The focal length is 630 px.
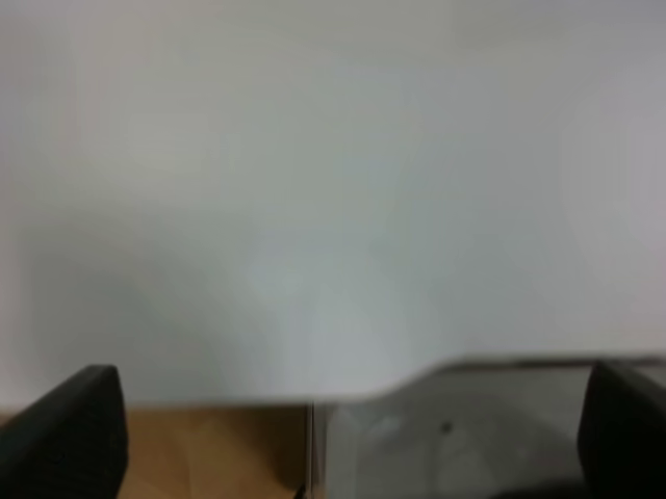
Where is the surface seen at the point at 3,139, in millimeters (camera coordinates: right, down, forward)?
(-125, -43, 239)

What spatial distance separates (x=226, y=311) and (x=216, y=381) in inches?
1.46

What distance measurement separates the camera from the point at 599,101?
0.259 m

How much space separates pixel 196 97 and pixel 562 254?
16.9 cm

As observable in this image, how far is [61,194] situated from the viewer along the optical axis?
9.73 inches

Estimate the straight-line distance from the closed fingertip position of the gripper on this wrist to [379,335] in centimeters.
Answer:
16.3

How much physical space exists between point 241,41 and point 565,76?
128 mm

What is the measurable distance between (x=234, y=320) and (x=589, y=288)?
0.526 feet

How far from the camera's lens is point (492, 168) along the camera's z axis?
0.263 metres

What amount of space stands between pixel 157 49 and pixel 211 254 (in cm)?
8.2

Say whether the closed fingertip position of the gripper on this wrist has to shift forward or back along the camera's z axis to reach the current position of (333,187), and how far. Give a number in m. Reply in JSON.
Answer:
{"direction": "forward", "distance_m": 0.133}

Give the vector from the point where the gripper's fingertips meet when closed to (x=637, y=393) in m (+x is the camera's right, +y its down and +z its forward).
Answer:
(0.045, -0.007, -0.019)

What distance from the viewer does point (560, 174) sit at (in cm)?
26.7

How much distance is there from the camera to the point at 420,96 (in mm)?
250

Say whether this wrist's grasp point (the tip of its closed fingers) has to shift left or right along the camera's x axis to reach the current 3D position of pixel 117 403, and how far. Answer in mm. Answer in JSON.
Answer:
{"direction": "left", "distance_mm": 45}

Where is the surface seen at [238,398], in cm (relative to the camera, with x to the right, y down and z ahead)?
(-4.7, 6.8, 29.5)

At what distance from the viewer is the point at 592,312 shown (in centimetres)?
29.4

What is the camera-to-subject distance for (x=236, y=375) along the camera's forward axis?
0.942ft

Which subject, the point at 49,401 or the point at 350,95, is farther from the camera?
the point at 350,95

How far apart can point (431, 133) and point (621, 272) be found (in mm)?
113

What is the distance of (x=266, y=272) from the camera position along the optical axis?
0.878ft

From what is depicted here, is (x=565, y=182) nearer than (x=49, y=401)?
No

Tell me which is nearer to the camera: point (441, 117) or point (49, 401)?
point (49, 401)

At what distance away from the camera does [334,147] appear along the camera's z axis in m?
0.252

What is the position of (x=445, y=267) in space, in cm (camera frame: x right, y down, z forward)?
(4.7, 0.6, 27.6)
